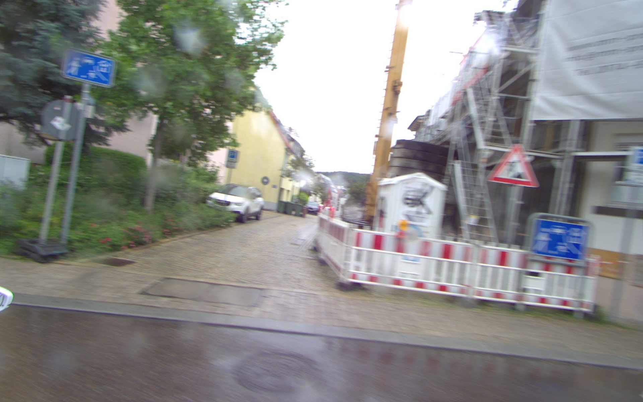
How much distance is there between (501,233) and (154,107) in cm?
1021

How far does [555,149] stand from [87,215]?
9744 millimetres

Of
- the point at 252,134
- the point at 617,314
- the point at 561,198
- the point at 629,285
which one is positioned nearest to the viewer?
the point at 617,314

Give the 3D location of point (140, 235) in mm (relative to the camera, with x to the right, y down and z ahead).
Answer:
(-3714, 490, 6713)

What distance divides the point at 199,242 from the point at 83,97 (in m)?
3.95

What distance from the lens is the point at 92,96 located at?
23.1ft

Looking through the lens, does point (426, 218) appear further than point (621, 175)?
No

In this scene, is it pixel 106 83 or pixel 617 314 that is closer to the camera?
pixel 106 83

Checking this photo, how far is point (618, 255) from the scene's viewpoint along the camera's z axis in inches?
257

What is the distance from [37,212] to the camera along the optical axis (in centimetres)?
578

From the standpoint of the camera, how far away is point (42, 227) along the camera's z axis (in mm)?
5591

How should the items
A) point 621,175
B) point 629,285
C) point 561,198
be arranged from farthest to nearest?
point 561,198 > point 621,175 > point 629,285

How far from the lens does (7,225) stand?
5.44m

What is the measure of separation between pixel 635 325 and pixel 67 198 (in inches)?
428

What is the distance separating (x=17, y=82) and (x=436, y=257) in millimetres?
9363

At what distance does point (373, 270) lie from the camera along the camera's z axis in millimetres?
7501

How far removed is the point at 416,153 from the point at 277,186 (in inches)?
842

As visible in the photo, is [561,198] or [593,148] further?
[561,198]

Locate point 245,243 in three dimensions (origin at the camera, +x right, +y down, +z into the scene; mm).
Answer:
(-2261, 926, 9663)

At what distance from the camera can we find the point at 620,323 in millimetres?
5963

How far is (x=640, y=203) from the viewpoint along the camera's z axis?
21.5 feet

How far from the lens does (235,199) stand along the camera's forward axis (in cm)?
1405

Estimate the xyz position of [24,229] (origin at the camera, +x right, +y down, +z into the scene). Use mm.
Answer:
(-4957, 310, 5496)
